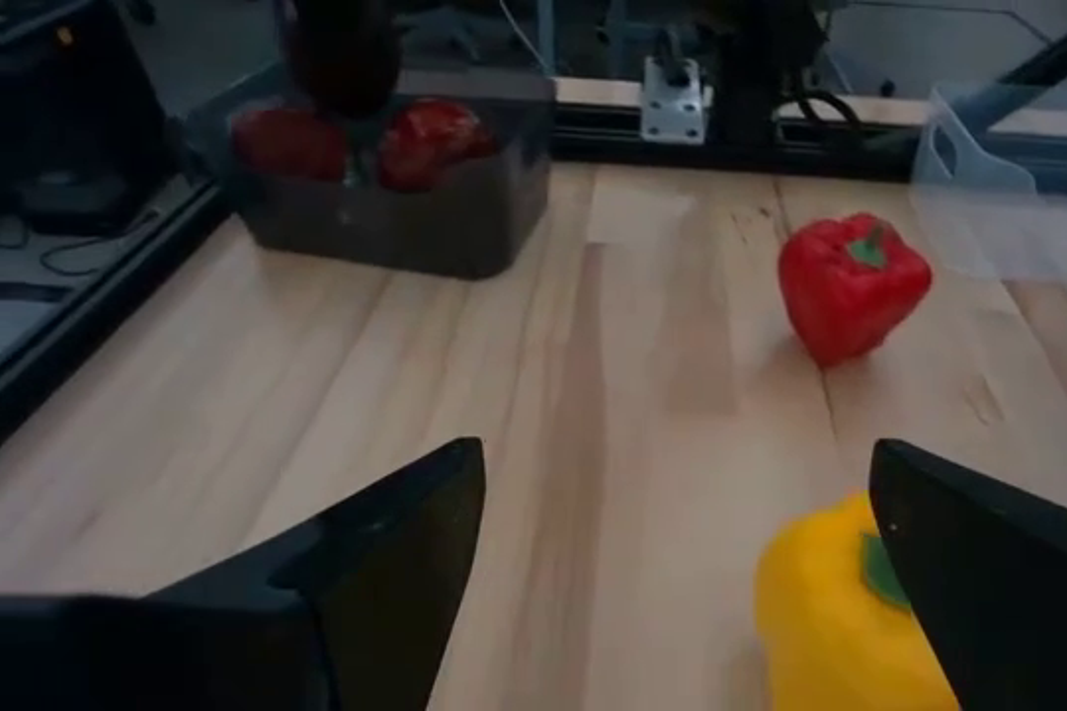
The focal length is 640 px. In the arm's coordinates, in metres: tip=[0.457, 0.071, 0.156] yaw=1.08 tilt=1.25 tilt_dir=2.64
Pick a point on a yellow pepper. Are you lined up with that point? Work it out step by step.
Yellow pepper: pixel (844, 613)
Going straight down, the gripper lands: below the image
Gap right in the image ≈ 0.048 m
Gap up in the image ≈ 0.018 m
Image right, in the arm's axes = (cos(yaw), sin(yaw)) = (cos(1.08), sin(1.08)) = (0.471, 0.882)
Image up, in the arm's axes = (-sin(yaw), cos(yaw)) = (-0.882, 0.471)
Move = gap right * image right + gap up * image up = 0.048 * (0.471, 0.882) + 0.018 * (-0.882, 0.471) = (0.007, 0.051) m
Goal = tip + move = (0.457, 0.071) + (0.007, 0.051) = (0.464, 0.122) m
Distance to move = sqrt(0.007^2 + 0.051^2) = 0.051 m
Lined up (within 0.02 m)? 0.051 >= 0.02, so no
